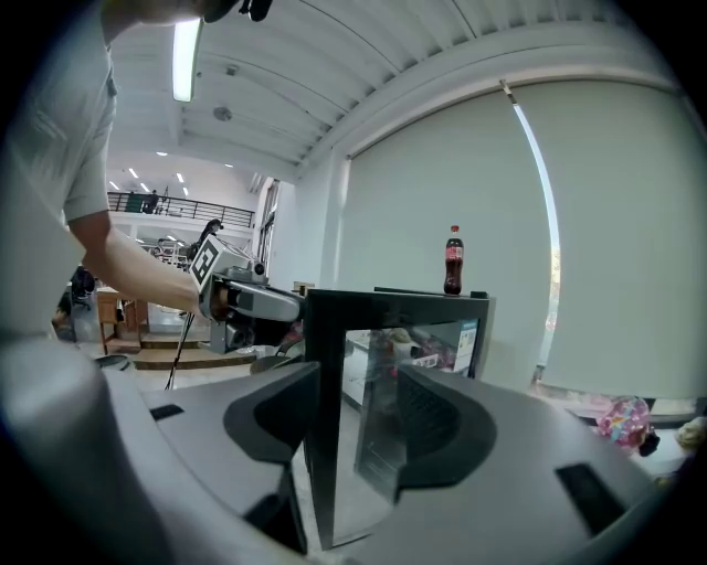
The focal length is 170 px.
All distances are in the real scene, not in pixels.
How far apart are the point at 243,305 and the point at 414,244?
1.154 meters

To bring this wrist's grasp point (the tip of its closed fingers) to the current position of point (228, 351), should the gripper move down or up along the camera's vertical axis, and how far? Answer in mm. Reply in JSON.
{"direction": "down", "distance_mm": 41}

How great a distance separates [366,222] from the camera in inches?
59.50

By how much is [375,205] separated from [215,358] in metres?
2.315

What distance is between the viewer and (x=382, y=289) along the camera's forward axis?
614 millimetres

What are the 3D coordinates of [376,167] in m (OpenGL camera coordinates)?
(0.176, 1.140, -1.444)

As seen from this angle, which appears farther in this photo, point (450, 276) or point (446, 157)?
point (446, 157)

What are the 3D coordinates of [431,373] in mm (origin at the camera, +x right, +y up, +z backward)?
(38, -47, -77)

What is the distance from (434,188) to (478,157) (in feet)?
1.212

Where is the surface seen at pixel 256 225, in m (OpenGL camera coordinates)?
(-3.641, 2.064, -5.291)

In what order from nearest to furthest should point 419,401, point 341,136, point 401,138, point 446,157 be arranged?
point 419,401
point 446,157
point 401,138
point 341,136

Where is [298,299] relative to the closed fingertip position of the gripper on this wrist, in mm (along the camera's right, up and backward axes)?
(-58, 35, -69)

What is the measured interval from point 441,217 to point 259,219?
6.251 meters

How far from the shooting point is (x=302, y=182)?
7.538 feet

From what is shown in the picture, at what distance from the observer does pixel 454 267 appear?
52.7cm

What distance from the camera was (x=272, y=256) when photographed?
3209mm

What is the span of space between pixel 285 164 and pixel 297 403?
3.117 metres

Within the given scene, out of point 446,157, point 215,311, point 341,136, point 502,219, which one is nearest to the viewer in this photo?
point 215,311

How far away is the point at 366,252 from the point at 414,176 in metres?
0.758

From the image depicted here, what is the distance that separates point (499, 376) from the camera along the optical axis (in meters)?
0.696

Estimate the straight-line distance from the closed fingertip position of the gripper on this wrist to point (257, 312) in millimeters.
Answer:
120

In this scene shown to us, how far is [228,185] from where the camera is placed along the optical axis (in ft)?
15.798

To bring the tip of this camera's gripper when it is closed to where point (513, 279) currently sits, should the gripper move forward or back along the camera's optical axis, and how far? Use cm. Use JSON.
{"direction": "forward", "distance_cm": 58.7}

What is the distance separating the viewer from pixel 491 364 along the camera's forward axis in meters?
0.743

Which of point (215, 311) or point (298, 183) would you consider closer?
point (215, 311)

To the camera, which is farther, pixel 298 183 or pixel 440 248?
pixel 298 183

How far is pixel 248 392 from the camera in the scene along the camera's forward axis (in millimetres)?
49
